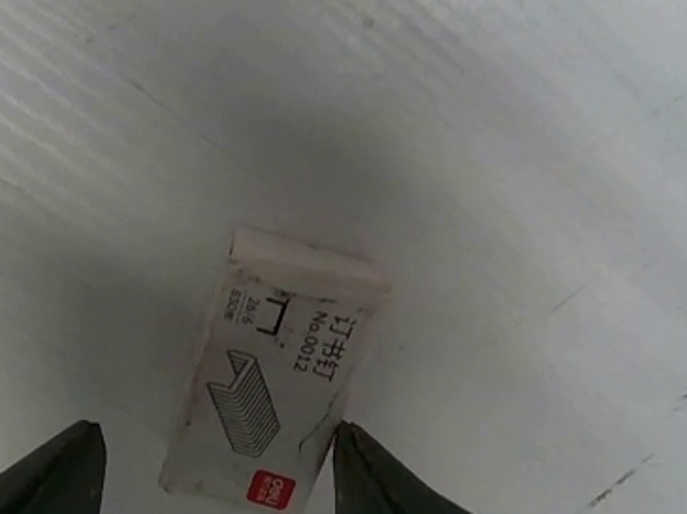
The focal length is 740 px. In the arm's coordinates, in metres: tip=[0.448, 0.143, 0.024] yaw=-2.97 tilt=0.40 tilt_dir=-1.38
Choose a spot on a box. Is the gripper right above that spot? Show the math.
Box: pixel (296, 305)
Spot straight below the gripper: (217, 437)
Gap right in the image: about 0.015 m
Gap up in the image: about 0.032 m
Image right, in the arm's axes = (cos(yaw), sin(yaw)) = (cos(-2.97), sin(-2.97)) = (-0.985, -0.171)
Image up, in the arm's axes = (-sin(yaw), cos(yaw)) = (0.171, -0.985)
Move = gap right * image right + gap up * image up = 0.015 * (-0.985, -0.171) + 0.032 * (0.171, -0.985) = (-0.009, -0.034) m
Goal = tip + move = (0.448, 0.143) + (-0.009, -0.034) = (0.439, 0.109) m
Length of the move = sqrt((-0.009)^2 + (-0.034)^2) = 0.035 m
Lined up (within 0.02 m)? 0.035 >= 0.02, so no
